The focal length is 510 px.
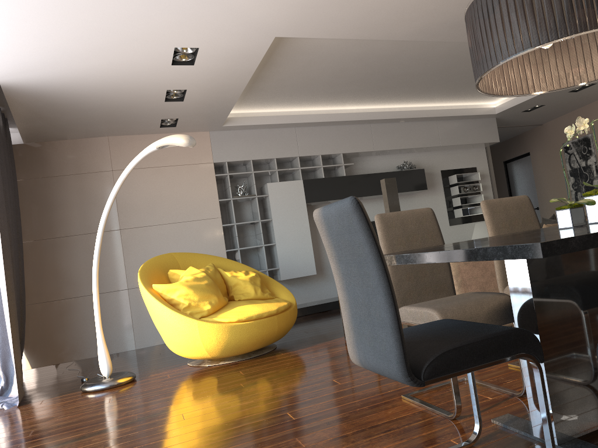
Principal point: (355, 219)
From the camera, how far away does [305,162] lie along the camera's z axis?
7332 millimetres

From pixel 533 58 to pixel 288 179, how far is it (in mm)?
5490

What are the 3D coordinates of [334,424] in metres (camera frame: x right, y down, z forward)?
(-0.10, 0.97, 2.41)

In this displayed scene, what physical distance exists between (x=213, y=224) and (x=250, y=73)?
2.35 m

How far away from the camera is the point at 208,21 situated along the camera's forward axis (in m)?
3.56

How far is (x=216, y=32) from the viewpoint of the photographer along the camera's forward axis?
12.3 feet

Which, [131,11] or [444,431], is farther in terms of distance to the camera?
[131,11]

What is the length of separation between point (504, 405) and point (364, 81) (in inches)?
176

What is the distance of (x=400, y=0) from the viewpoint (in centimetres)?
368

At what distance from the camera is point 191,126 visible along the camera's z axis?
6.12 meters

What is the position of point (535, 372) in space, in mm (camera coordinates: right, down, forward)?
(576, 493, 1648)

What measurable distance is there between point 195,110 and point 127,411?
10.9 feet

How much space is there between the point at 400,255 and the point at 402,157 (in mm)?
6168

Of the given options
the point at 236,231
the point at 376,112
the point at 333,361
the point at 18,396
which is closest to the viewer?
the point at 333,361

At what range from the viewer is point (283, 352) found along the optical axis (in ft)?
14.3

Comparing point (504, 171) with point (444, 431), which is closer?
point (444, 431)

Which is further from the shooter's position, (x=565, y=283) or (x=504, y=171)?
(x=504, y=171)

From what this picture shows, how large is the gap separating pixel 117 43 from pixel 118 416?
2541mm

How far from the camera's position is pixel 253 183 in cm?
669

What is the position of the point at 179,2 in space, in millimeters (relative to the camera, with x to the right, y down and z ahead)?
(-1111, -1369, 3249)

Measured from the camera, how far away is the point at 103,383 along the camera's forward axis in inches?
156

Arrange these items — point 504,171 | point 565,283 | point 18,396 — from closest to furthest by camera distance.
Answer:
point 565,283
point 18,396
point 504,171

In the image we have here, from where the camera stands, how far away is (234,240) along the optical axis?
6.63 m
